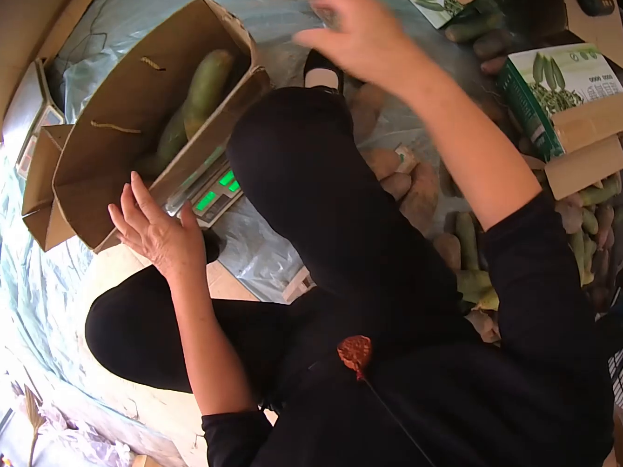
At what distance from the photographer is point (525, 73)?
1.393 ft

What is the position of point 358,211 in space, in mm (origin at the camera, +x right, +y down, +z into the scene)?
(48, -23, 295)

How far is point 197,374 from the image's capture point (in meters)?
0.31

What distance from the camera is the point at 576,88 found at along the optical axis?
1.224ft

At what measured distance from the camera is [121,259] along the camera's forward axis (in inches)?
27.80

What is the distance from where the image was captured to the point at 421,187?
0.60m

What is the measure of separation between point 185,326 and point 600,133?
0.86 m

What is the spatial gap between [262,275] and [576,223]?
0.83 metres

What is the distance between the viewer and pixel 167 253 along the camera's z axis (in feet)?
1.02

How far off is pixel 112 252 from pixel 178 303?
0.61 m

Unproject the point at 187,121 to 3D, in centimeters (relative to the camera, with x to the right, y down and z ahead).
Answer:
(-20.0, -17.2, 39.5)

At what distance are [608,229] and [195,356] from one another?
1168 mm

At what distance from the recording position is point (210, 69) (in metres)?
0.32

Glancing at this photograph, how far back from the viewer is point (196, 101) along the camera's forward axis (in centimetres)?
36.3

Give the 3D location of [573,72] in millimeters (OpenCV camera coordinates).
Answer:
(596, -398, 372)

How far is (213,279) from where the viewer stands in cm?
74.5
